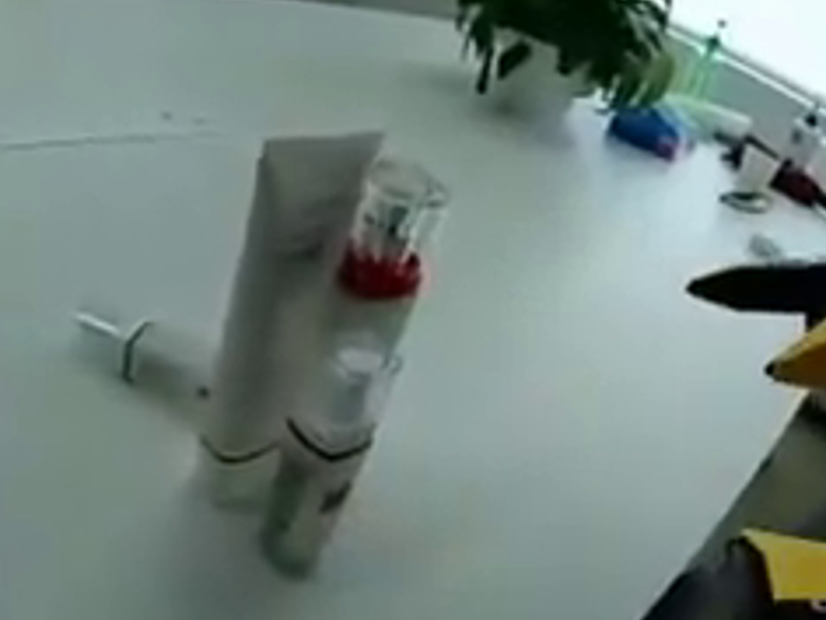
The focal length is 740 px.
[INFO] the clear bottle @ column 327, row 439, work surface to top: 4.8 inches.
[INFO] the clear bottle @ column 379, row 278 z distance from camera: 12.4 inches.
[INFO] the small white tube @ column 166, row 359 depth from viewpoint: 15.5 inches.
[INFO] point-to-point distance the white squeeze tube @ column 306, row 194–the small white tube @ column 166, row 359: 6.8 inches.
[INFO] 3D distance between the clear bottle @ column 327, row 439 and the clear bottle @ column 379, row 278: 2.9 inches.
